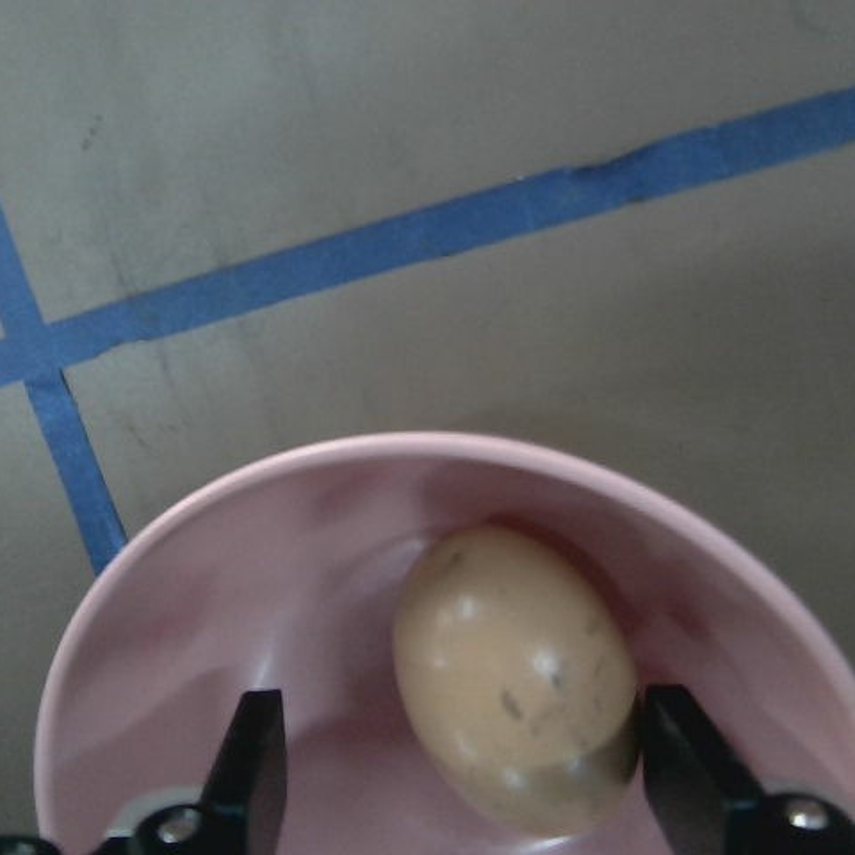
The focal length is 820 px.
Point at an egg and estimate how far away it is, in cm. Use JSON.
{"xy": [519, 677], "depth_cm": 13.7}
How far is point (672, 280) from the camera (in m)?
0.155
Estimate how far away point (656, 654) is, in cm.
15.6
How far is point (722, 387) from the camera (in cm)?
15.7
